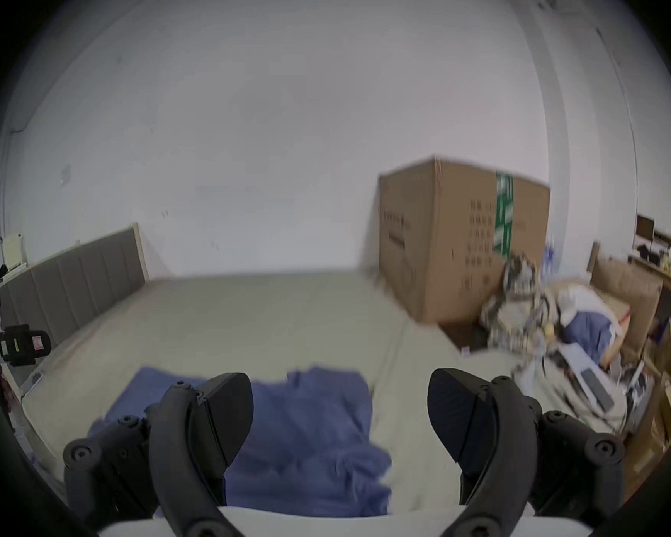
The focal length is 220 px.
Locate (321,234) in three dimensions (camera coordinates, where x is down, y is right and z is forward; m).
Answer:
(-0.178, -0.072, 1.156)

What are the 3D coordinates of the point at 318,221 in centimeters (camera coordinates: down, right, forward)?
(-24.7, -9.0, 113.3)

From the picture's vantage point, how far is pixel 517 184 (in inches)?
20.00

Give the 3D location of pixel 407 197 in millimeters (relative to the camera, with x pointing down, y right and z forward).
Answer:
(-248, 250, 714)

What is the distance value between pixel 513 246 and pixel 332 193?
858 mm

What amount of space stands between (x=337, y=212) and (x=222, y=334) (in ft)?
2.629

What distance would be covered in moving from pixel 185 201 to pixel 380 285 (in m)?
1.164

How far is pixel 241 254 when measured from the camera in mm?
1164

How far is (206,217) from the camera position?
3.563 ft

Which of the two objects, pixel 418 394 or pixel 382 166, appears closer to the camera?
pixel 418 394

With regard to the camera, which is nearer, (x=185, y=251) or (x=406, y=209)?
(x=406, y=209)

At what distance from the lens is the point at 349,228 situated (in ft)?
3.781

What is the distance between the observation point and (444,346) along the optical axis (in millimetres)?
530

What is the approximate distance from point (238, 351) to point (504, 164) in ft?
5.564

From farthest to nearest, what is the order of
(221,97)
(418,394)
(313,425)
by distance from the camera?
1. (221,97)
2. (418,394)
3. (313,425)

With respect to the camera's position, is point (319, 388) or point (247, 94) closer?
point (319, 388)

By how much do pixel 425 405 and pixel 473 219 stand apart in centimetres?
50.8

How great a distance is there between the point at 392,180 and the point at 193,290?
3.424ft

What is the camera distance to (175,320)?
2.145ft

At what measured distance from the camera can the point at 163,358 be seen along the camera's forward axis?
461mm

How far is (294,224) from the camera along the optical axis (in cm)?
113.0

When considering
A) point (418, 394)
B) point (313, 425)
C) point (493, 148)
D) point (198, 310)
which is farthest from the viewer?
point (493, 148)

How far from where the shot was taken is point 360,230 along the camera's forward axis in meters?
1.160
